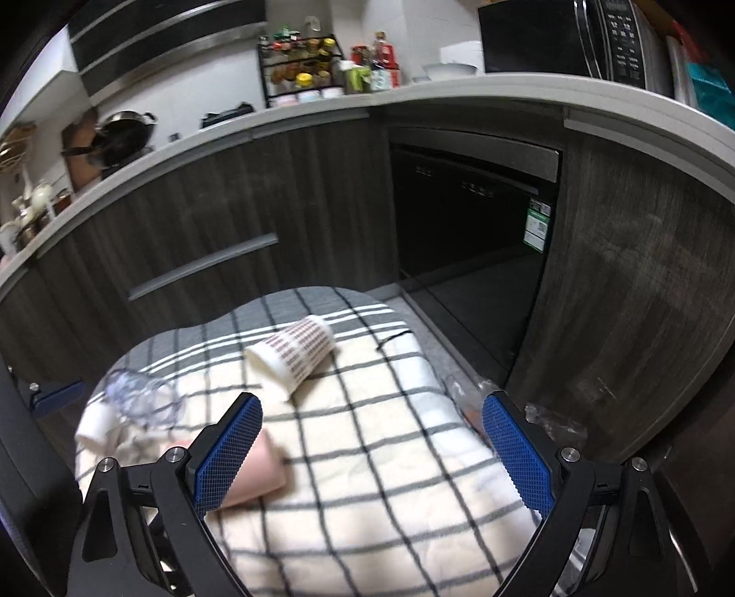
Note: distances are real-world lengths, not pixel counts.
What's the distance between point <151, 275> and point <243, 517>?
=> roughly 89.1 cm
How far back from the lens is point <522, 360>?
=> Roughly 56.1 cm from the viewpoint.
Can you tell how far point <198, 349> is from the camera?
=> Depth: 39.7 cm.
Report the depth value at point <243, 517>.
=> The camera is 20.5 cm from point <243, 517>.
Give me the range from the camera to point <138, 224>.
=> About 63.4 cm.
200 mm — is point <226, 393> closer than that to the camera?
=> No.
